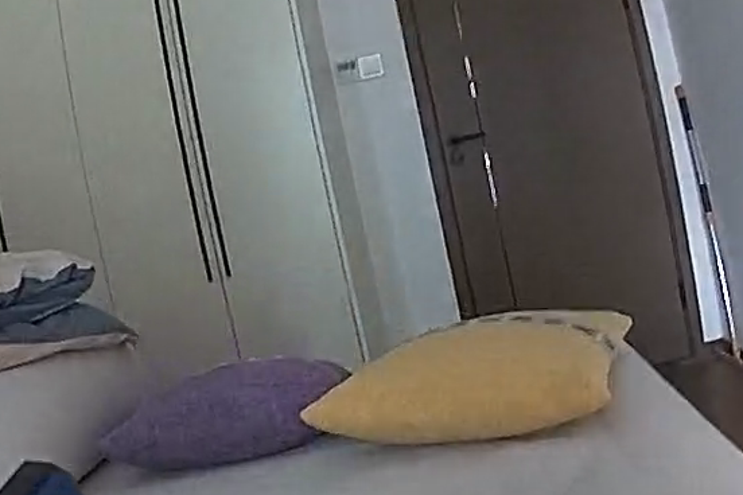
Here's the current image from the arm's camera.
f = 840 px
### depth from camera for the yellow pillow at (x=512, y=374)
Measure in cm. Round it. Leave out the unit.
109

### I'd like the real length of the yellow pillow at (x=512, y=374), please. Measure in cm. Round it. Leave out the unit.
41

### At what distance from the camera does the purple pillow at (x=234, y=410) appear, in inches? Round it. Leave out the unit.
50

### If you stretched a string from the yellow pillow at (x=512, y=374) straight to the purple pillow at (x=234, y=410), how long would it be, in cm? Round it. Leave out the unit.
46

